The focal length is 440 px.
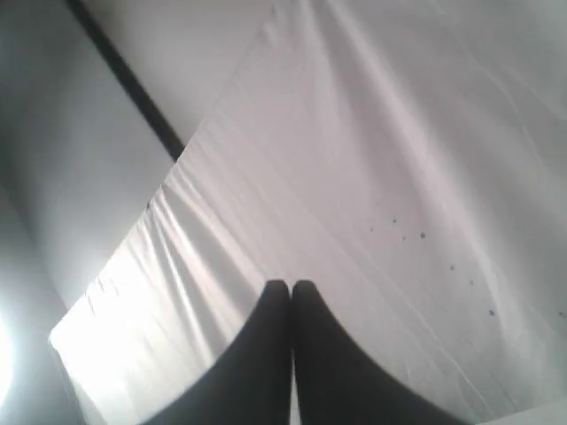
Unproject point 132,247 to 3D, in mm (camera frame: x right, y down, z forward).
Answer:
(-440, 160, 1285)

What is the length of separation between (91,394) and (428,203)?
1.38m

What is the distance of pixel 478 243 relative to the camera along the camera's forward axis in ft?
2.40

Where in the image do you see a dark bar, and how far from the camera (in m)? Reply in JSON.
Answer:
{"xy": [123, 80], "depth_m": 1.180}

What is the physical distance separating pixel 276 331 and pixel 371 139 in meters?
0.72

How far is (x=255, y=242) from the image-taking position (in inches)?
39.15

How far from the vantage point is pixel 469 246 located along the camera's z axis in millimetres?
740

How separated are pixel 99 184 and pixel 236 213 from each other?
1.912 feet

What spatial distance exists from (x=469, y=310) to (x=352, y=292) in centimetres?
21.8

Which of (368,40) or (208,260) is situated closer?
(368,40)

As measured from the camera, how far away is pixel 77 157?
141.5 centimetres

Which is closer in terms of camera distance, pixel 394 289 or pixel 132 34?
pixel 394 289

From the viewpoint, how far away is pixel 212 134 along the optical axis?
102.3cm

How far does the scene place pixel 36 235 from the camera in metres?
1.68

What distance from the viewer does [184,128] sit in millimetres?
1066

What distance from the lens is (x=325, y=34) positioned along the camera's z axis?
2.596 ft

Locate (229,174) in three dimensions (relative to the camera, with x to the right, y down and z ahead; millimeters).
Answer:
(-122, -42, 1006)

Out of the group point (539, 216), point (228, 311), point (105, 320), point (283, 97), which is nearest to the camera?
point (539, 216)
